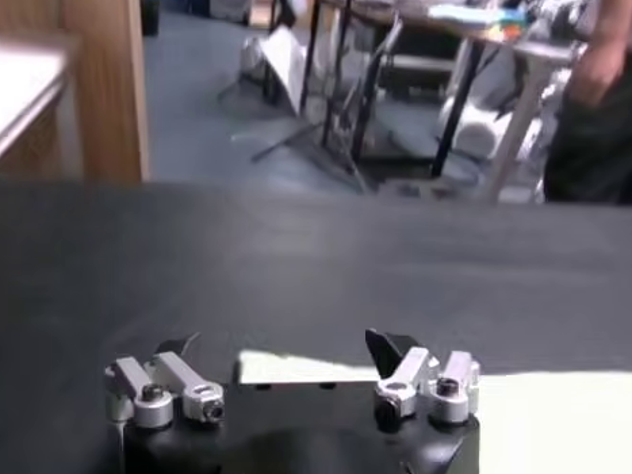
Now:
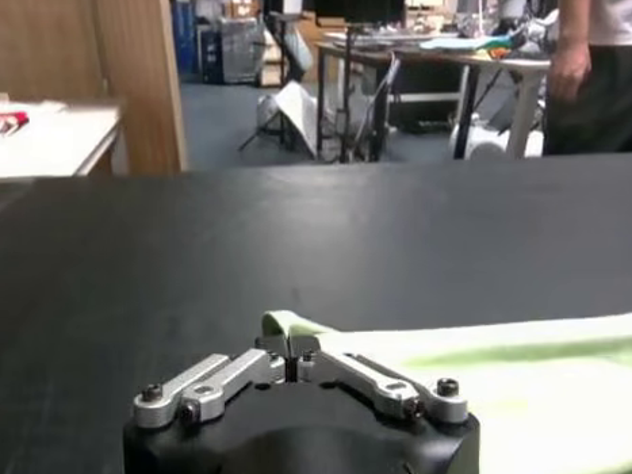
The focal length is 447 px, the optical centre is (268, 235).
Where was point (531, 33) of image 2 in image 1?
[544, 10]
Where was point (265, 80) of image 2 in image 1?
[254, 20]
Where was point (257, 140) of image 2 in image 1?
[238, 88]
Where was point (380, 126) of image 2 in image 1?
[371, 92]
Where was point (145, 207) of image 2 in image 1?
[51, 248]
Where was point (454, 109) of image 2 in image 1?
[446, 79]
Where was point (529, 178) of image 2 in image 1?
[573, 242]
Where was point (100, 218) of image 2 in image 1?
out of view
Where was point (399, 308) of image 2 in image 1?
out of view
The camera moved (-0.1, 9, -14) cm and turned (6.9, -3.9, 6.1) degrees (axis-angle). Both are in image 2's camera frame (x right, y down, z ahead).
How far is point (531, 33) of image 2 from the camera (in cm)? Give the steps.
Same point in image 1: (544, 10)
Lens distortion: small
Without the rotation = (544, 10) rotated by (-6.9, 3.9, -6.1) degrees = (548, 37)
Disparity in x = 548 − 531 = 17 px
Pixels from centre = 548 − 268 = 280 px
Depth = (focal length × move right − pixels from centre × move ahead) ÷ disparity = (447 × (-0.1) − 280 × (-14)) ÷ 17 = (-44.7 − (-3920)) ÷ 17 = 3875.3 ÷ 17 = 228.0 cm
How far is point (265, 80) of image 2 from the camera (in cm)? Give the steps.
Same point in image 1: (254, 20)
Lens distortion: small
Without the rotation = (254, 20) rotated by (-6.9, 3.9, -6.1) degrees = (265, 84)
Disparity in y = 84 − 80 = 4 px, too small to triangulate
Depth by eye ≈ 599.5 cm
